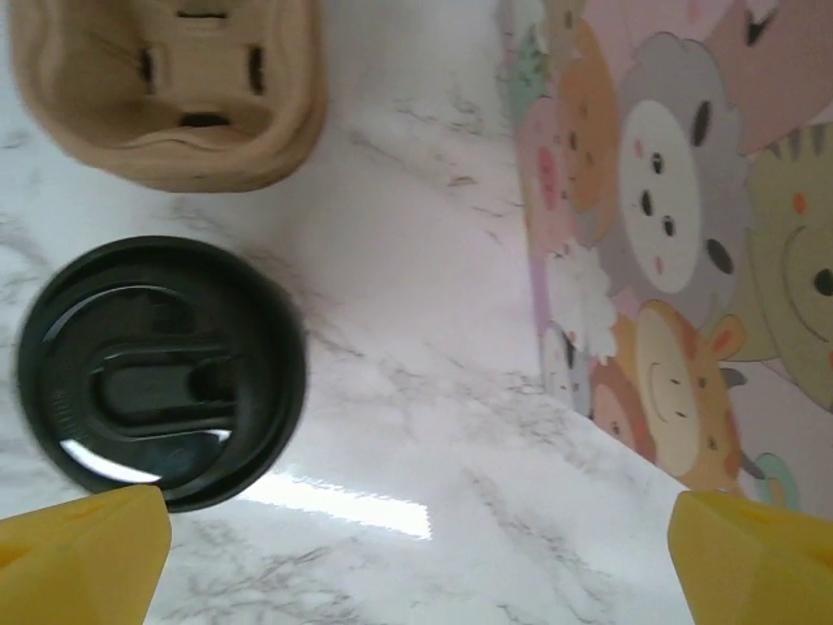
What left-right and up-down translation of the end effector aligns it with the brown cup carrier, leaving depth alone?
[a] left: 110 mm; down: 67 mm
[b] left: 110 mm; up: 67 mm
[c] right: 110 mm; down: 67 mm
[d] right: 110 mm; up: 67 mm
[b] left: 110 mm; up: 67 mm
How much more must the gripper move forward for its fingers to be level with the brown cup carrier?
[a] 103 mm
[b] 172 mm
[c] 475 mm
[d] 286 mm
[b] 172 mm
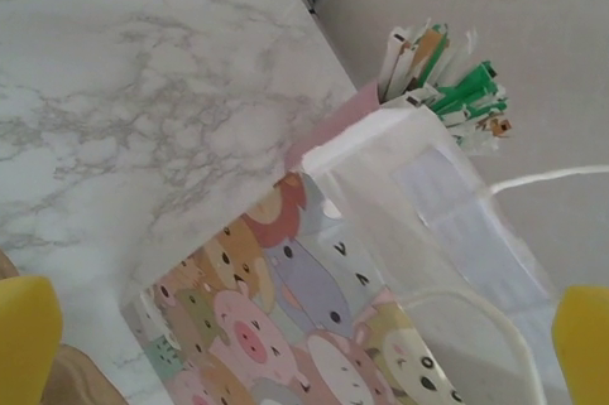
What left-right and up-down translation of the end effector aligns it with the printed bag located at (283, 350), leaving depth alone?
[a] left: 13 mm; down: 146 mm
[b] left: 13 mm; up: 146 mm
[a] left: 13 mm; down: 146 mm
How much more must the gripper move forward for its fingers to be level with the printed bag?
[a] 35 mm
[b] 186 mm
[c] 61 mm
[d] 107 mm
[d] 107 mm
